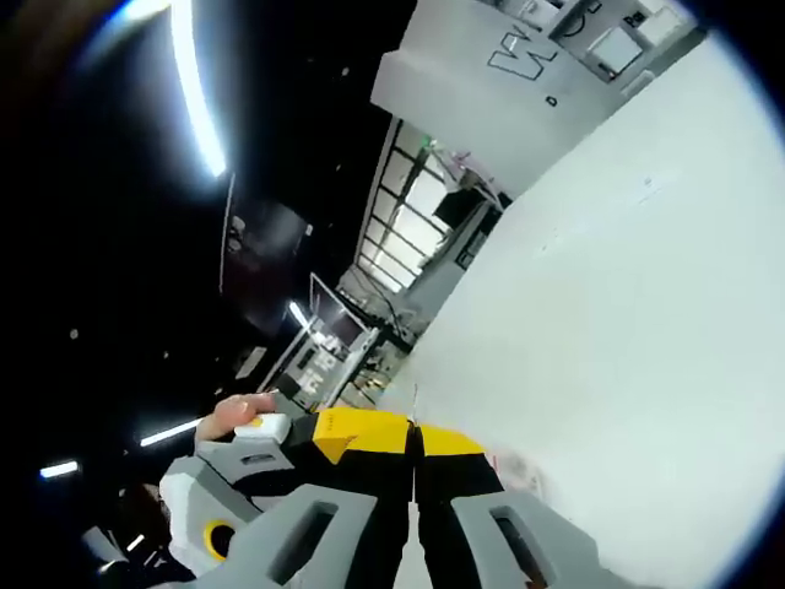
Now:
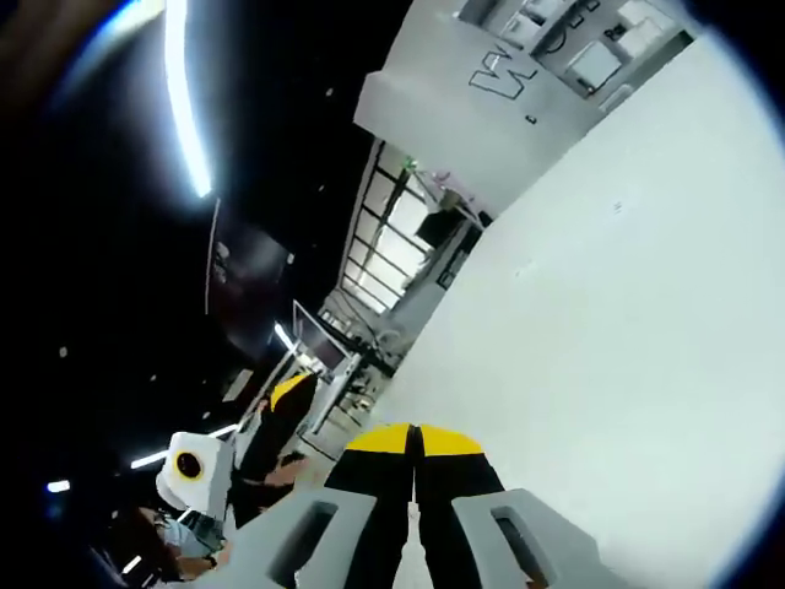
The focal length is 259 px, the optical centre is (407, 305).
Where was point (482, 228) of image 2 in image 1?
[502, 210]
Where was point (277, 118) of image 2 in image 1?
[293, 97]
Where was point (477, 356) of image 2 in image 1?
[500, 333]
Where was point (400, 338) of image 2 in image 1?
[416, 316]
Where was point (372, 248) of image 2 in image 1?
[389, 227]
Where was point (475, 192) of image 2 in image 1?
[494, 173]
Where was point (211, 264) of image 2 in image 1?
[226, 240]
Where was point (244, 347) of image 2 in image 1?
[259, 324]
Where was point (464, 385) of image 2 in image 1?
[486, 363]
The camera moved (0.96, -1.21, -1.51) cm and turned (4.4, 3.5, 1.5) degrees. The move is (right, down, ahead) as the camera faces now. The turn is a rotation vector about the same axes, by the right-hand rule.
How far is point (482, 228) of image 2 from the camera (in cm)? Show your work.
Match in image 1: (502, 210)
Lens distortion: too large to triangulate
Depth by eye ≈ 267.0 cm
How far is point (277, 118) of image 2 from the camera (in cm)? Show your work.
Match in image 1: (293, 97)
Lens distortion: too large to triangulate
Depth by eye ≈ 172.5 cm
